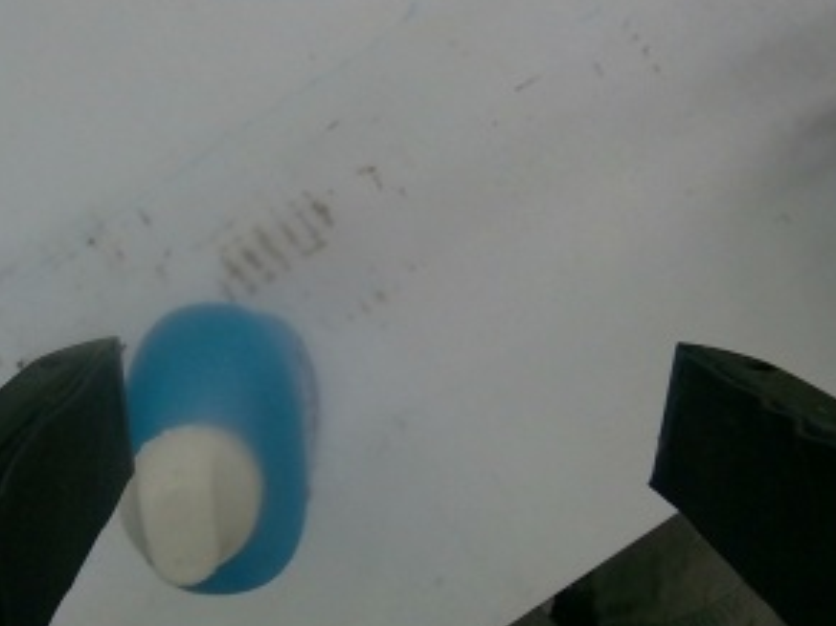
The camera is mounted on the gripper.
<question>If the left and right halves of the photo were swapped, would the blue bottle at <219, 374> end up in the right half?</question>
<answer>yes</answer>
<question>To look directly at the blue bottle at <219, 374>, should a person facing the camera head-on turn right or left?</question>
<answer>right</answer>
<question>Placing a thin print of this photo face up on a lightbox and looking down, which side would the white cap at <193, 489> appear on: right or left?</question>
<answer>left</answer>
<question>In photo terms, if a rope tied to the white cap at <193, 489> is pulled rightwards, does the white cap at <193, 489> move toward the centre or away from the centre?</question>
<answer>toward the centre</answer>
